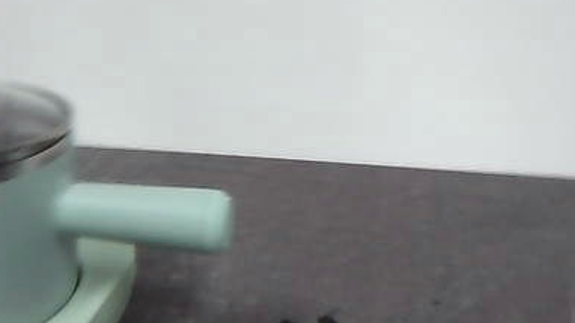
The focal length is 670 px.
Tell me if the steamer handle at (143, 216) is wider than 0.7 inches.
Yes.
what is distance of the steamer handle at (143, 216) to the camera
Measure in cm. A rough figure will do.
32 centimeters, roughly.
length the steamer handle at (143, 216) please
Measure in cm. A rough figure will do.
Around 8 centimeters long.
